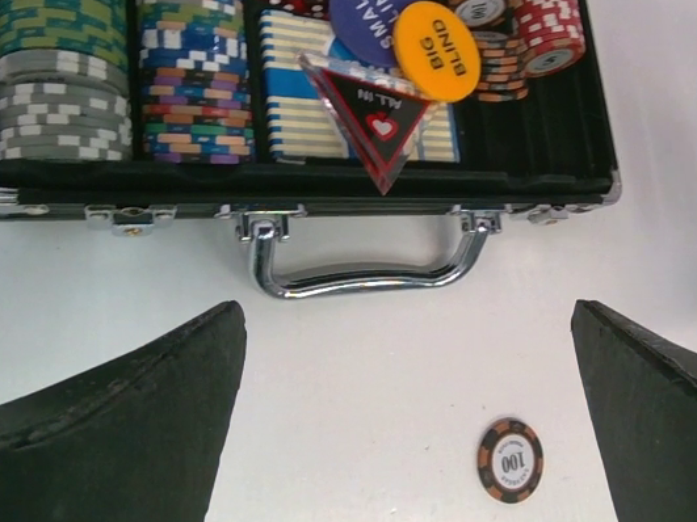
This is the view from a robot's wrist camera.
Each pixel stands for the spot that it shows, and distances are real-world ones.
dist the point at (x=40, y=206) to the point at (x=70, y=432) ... 5.4 inches.
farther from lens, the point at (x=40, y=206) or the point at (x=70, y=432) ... The point at (x=40, y=206).
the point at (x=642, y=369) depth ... 3.9 inches.
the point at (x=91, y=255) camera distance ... 9.0 inches.
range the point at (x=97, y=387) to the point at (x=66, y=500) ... 0.8 inches.
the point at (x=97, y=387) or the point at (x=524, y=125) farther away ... The point at (x=524, y=125).
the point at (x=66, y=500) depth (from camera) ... 3.1 inches.
